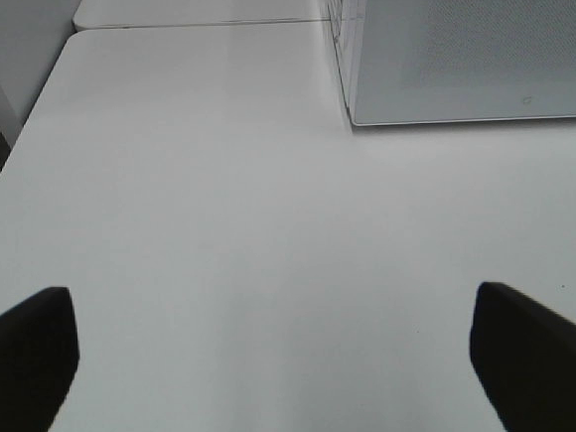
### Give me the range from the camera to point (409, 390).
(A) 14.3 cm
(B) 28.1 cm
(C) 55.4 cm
B

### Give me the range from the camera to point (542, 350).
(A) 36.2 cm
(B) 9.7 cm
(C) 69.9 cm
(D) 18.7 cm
B

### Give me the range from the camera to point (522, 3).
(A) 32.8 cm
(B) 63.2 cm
A

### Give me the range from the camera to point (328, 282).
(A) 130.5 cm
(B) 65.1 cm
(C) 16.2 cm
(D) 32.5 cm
D

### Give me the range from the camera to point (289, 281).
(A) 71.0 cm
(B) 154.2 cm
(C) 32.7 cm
C

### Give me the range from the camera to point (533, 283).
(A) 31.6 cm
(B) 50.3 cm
A

